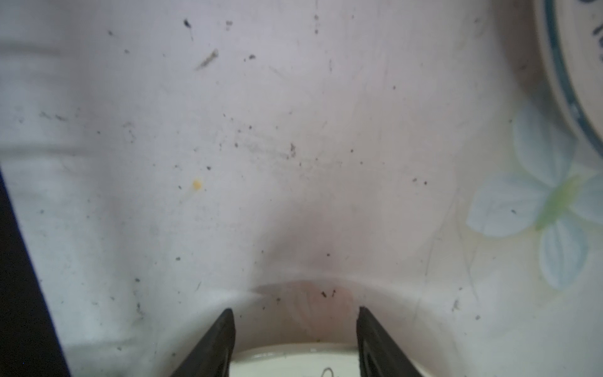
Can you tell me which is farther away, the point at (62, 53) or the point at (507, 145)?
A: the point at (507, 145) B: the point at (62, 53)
A
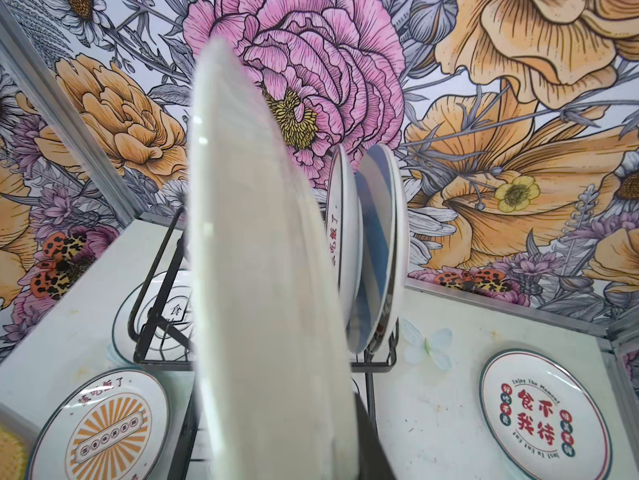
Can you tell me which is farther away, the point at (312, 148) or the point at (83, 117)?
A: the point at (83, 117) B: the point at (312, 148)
A
